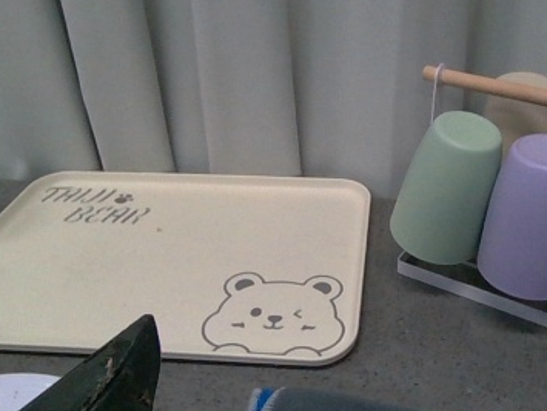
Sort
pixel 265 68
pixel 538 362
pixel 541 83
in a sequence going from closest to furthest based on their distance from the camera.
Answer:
pixel 538 362 < pixel 541 83 < pixel 265 68

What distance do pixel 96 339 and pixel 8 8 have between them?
1.148 feet

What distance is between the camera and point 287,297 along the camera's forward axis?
539 mm

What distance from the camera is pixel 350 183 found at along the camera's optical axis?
0.678 metres

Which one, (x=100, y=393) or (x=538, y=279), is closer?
(x=100, y=393)

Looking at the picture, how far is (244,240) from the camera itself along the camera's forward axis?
0.620 metres

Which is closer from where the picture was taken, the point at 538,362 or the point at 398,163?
the point at 538,362

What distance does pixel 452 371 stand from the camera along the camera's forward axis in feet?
1.489

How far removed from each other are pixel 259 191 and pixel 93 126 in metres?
0.196

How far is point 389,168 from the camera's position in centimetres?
65.7

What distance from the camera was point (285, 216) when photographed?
652 millimetres

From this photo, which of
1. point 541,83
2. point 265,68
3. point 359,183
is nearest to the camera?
point 541,83

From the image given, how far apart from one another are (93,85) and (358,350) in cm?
39.3

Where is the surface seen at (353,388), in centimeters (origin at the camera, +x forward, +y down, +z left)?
(45.1, 13.5, -5.9)

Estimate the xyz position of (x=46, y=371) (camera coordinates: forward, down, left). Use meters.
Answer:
(0.502, 0.129, 0.174)

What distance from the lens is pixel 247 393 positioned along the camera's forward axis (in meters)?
0.457

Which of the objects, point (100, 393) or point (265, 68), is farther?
point (265, 68)

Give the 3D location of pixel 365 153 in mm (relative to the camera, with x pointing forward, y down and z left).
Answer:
(660, -57, -101)

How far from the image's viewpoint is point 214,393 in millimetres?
460

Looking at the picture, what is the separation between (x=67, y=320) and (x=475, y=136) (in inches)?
14.53

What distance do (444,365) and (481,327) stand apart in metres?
0.055

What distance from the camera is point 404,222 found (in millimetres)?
488

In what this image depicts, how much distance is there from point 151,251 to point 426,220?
0.281m
